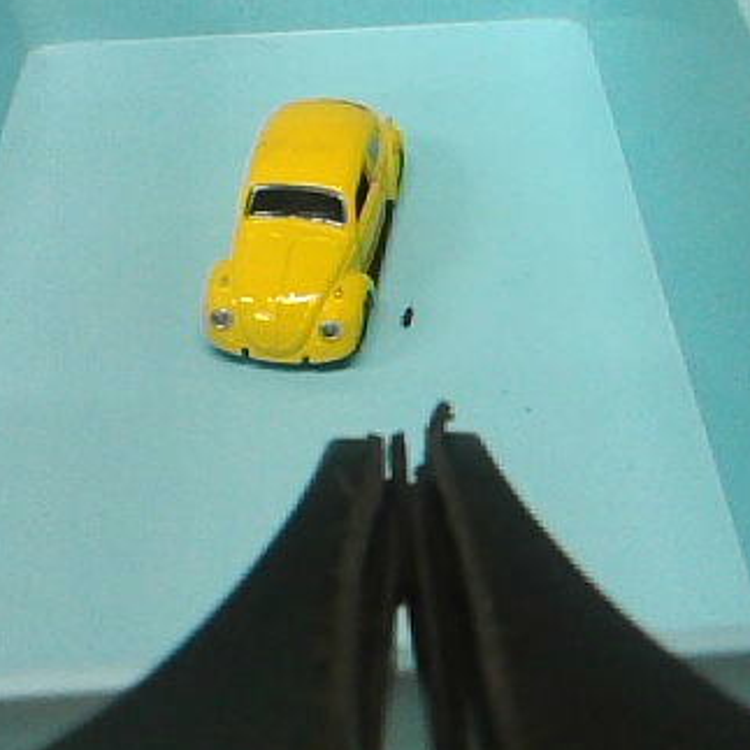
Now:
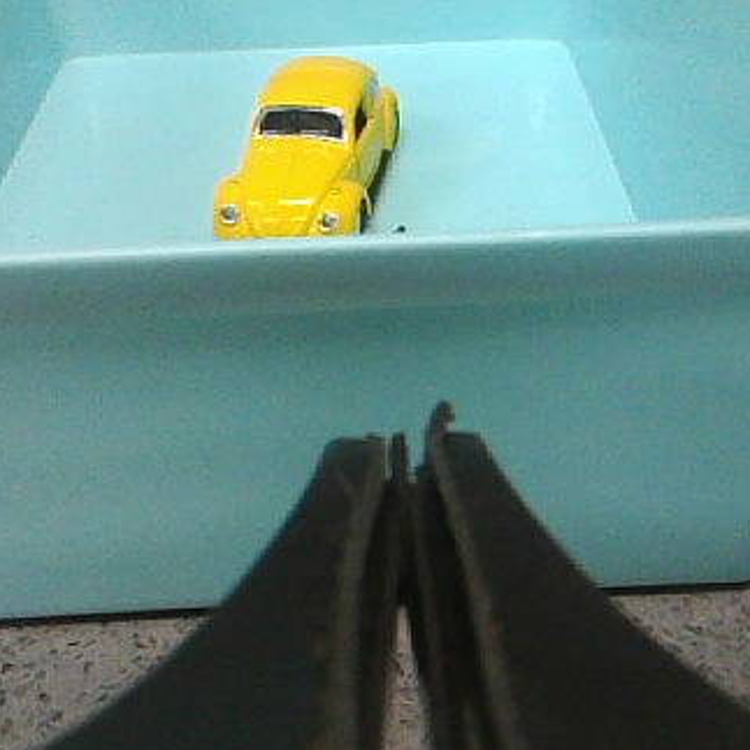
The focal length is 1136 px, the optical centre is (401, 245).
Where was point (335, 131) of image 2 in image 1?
[335, 213]
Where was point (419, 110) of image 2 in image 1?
[423, 128]
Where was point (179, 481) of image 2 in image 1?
out of view
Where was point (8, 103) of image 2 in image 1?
out of view
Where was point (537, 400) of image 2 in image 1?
hidden
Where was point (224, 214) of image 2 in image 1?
[215, 319]
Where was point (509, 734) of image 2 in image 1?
on the gripper
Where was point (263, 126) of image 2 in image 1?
[255, 206]
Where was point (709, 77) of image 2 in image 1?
out of view
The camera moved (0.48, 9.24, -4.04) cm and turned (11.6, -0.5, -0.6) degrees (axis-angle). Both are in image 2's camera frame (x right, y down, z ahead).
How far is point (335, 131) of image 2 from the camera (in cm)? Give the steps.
In image 1: (335, 213)
Lens distortion: small
Corrected for the turn = (335, 213) rotated by (-11.6, 0.5, 0.6) degrees = (343, 444)
Disparity in y = 444 - 131 = 313 px
Pixels from centre = 444 - 245 = 199 px
Depth = (focal length * move down - pixels from centre * move ahead) / disparity = (1136 * 9.24 - 199 * (-4.04)) / 313 = (10496.64 - (-803.96)) / 313 = 11300.6 / 313 = 36.1 cm
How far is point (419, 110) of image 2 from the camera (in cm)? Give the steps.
In image 1: (423, 128)
Lens distortion: small
Corrected for the turn = (423, 128) rotated by (-11.6, 0.5, 0.6) degrees = (433, 359)
Disparity in y = 359 - 110 = 249 px
Pixels from centre = 359 - 245 = 114 px
Depth = (focal length * move down - pixels from centre * move ahead) / disparity = (1136 * 9.24 - 114 * (-4.04)) / 249 = (10496.64 - (-460.56)) / 249 = 10957.2 / 249 = 44.0 cm
